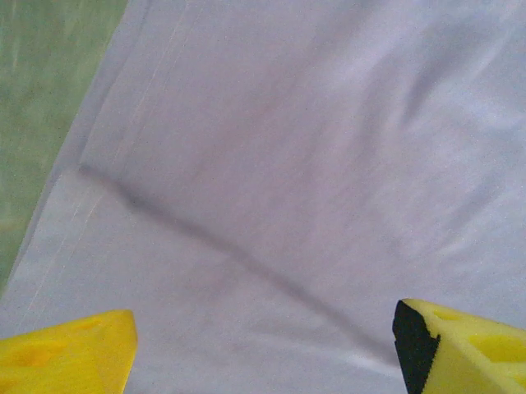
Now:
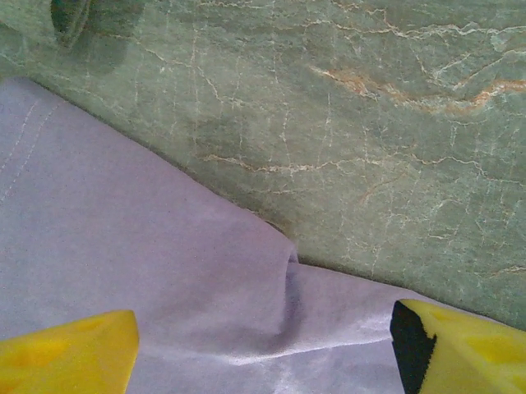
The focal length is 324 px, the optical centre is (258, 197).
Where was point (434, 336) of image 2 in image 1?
on the gripper
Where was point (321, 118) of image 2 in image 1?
out of view
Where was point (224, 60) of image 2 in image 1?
out of view
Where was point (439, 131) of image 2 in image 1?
out of view
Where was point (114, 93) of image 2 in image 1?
out of view
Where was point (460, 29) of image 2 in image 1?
out of view
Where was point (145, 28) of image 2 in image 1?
out of view
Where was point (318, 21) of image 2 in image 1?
out of view
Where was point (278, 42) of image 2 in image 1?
out of view
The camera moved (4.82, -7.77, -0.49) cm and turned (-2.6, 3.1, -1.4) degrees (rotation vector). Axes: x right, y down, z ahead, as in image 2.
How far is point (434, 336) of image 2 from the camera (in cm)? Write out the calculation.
Same point in image 1: it moves with the camera, so can't triangulate
Depth ≈ 7.1 cm
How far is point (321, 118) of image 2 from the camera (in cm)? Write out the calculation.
Same point in image 1: out of view, so can't triangulate
Depth ≈ 16.5 cm
